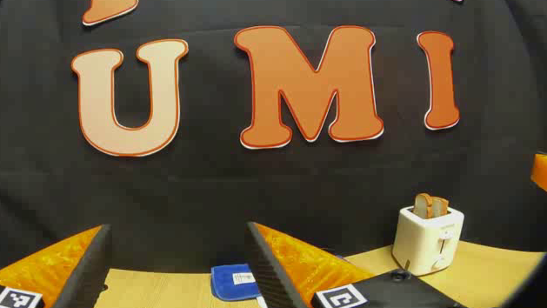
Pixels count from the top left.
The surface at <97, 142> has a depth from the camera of 21.9in.
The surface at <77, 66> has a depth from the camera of 20.1in.
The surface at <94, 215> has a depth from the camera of 22.9in.
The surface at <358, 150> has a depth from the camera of 25.0in.
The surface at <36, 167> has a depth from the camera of 20.1in.
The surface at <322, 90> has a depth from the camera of 24.1in.
